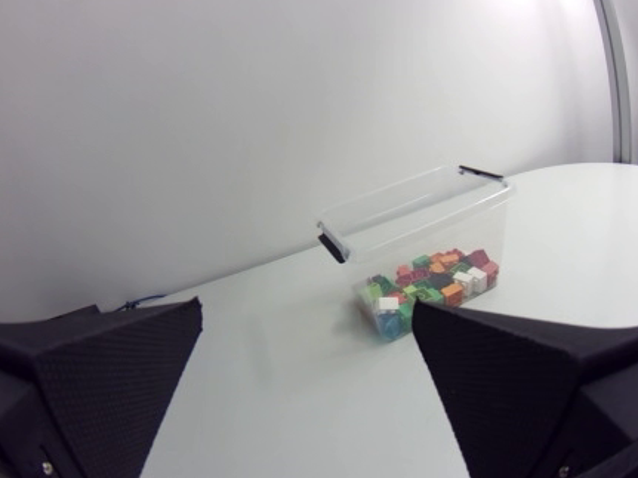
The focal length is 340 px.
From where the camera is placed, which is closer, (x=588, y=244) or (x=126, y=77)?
(x=588, y=244)

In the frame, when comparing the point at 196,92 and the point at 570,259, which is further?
the point at 196,92

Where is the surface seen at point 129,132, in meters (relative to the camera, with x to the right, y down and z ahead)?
(-0.442, -0.246, 0.666)

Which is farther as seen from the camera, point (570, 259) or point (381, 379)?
point (570, 259)

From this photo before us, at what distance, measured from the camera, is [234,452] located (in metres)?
0.364

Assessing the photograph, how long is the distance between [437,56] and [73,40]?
3.041 feet

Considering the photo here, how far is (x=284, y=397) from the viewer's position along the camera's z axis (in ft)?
1.440

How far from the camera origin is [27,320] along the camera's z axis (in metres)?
0.766

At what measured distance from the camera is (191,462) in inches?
13.88

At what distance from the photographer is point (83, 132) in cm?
63.4

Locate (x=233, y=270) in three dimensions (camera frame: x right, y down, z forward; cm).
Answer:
(-22.2, 8.2, 85.0)

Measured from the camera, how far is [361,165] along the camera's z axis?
81.8cm

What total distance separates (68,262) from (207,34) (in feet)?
2.306

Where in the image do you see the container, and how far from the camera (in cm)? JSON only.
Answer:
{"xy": [413, 215], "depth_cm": 58.0}

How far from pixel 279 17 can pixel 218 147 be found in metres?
0.339

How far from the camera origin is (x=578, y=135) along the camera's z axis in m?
0.938

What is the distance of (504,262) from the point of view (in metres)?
0.561

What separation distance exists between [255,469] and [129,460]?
14.16 inches
